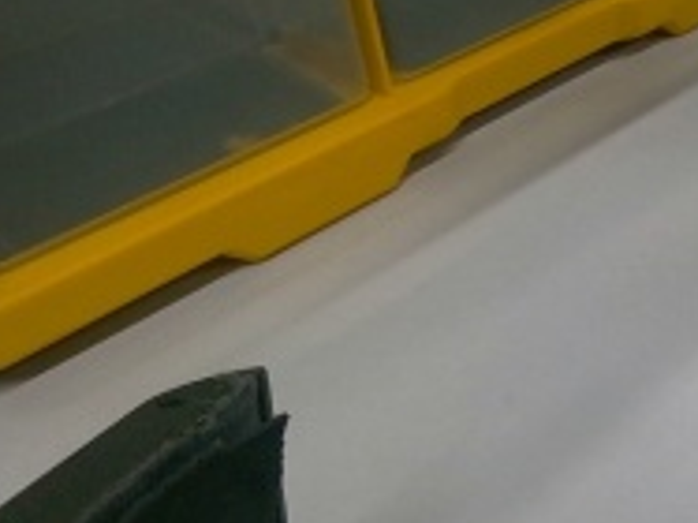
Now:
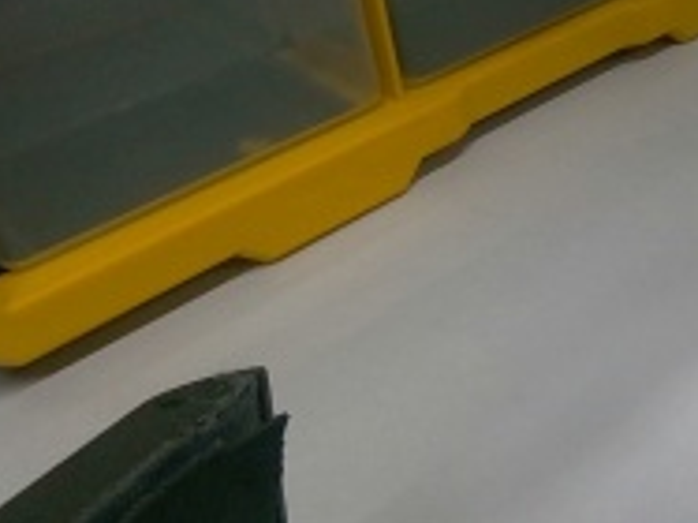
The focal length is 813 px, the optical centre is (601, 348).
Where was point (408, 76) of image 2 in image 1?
[397, 71]
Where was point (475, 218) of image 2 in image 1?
[467, 215]
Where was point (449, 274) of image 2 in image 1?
[440, 272]
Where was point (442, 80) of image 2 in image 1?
[432, 74]
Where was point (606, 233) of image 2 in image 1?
[599, 229]
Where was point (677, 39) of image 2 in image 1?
[671, 31]
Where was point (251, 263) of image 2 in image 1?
[237, 263]
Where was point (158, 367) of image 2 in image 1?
[144, 370]
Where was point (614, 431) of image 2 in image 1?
[607, 431]
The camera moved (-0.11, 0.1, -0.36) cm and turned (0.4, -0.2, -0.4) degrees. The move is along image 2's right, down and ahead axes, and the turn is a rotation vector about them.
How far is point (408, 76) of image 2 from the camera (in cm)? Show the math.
In image 1: (397, 71)
Lens distortion: small
Corrected for the turn = (397, 71) rotated by (-0.4, 0.2, 0.4) degrees = (402, 76)
Shift in x = 402 - 408 = -6 px, too small to triangulate
Depth by eye ≈ 25.2 cm
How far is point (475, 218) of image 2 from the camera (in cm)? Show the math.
In image 1: (467, 215)
Lens distortion: small
Corrected for the turn = (467, 215) rotated by (-0.4, 0.2, 0.4) degrees = (471, 220)
Shift in x = 471 - 475 = -4 px, too small to triangulate
Depth by eye ≈ 25.2 cm
